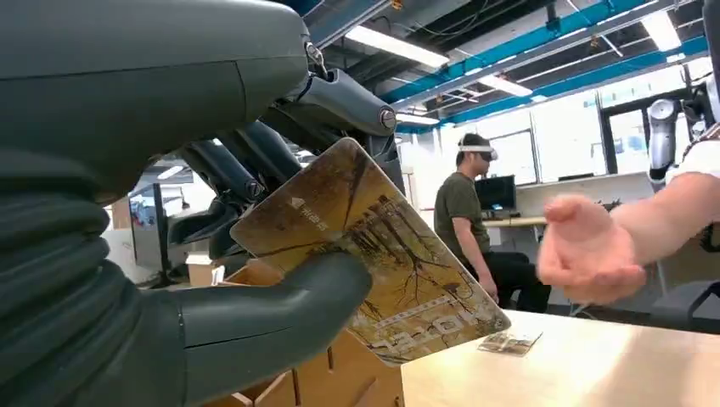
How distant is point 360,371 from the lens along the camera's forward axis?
21.7 centimetres

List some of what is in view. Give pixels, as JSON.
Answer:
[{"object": "brown-and-gold card", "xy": [374, 253]}]
